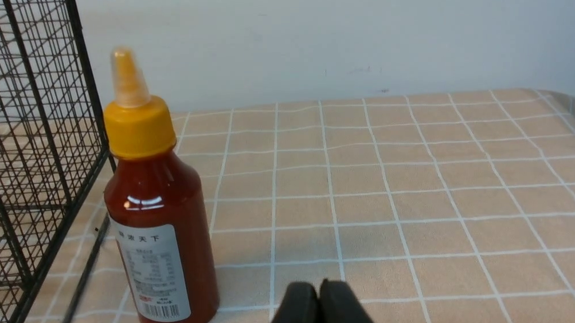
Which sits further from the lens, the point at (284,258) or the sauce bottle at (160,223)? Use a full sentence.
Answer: Ranking the sauce bottle at (160,223) and the point at (284,258) by depth, the farther comes out as the point at (284,258).
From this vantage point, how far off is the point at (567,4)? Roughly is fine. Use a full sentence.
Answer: Judging by eye, the point at (567,4) is 55 cm from the camera.
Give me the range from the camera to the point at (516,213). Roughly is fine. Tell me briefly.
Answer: The depth of the point at (516,213) is 39 cm.
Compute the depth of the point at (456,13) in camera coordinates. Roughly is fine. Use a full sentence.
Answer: The distance between the lens and the point at (456,13) is 55 cm.
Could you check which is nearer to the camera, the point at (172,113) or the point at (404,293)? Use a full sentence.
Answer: Of the point at (404,293) and the point at (172,113), the one nearer the lens is the point at (404,293).
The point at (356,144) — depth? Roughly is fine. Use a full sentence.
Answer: The point at (356,144) lies at roughly 49 cm from the camera.
